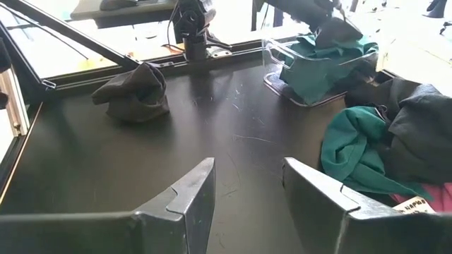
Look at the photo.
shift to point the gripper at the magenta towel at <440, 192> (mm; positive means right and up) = 247, -118
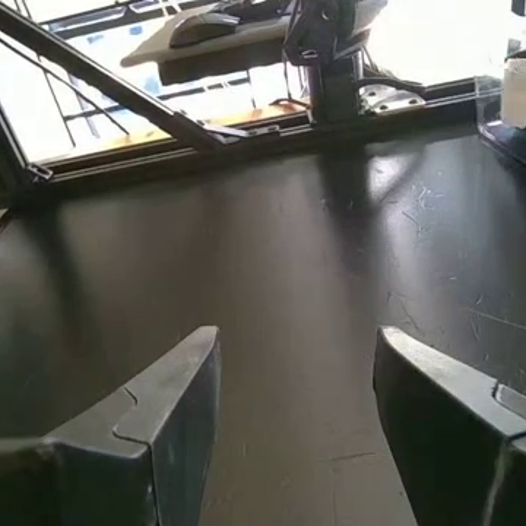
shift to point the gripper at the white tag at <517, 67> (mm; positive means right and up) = 182, 68
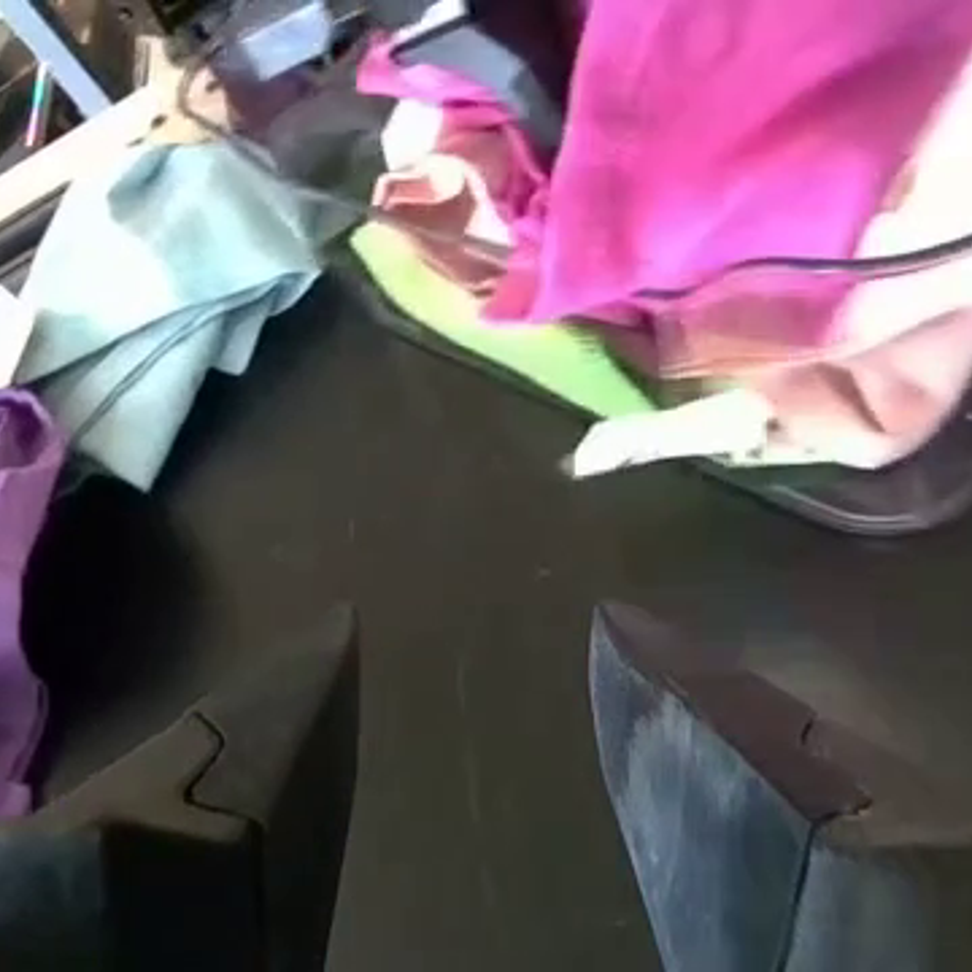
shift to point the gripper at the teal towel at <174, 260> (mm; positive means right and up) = -101, 25
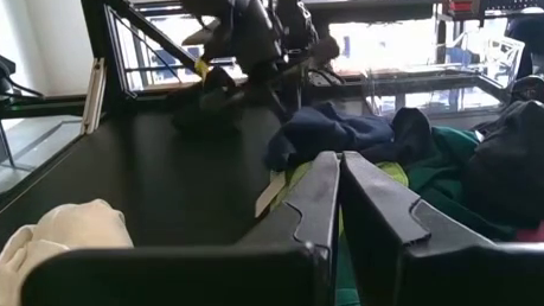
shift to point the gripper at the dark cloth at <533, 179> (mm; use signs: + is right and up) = 181, -119
